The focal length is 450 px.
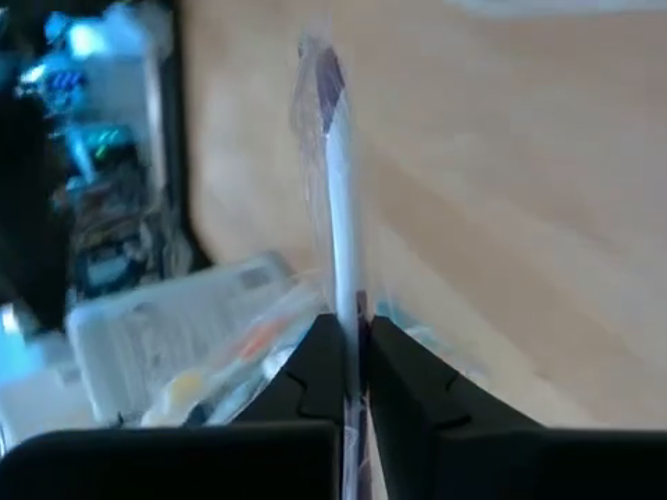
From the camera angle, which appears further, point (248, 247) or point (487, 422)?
point (248, 247)

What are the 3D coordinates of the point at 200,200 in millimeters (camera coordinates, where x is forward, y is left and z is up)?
(654, 196, 72)

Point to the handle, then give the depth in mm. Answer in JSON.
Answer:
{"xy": [349, 302], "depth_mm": 103}

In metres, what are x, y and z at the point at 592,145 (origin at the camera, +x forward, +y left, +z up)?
(0.194, -0.109, 0.044)

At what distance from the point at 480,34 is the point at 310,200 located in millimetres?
206

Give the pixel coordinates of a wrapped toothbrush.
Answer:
[338, 181]

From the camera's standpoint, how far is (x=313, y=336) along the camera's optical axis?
9.2 centimetres

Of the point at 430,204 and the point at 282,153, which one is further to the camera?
the point at 282,153

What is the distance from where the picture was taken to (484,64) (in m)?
0.22

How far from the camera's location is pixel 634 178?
0.18m

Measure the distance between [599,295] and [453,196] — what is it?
9.1cm

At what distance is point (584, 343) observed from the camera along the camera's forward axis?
0.724ft

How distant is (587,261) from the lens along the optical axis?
20.9 cm

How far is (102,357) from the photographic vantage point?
1.190 feet

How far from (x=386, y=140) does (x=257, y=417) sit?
0.26 meters

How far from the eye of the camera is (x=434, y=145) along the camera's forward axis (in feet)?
0.87

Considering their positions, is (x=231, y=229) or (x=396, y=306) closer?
(x=396, y=306)

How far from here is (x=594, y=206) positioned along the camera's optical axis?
200 millimetres

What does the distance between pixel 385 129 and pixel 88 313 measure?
0.945 feet
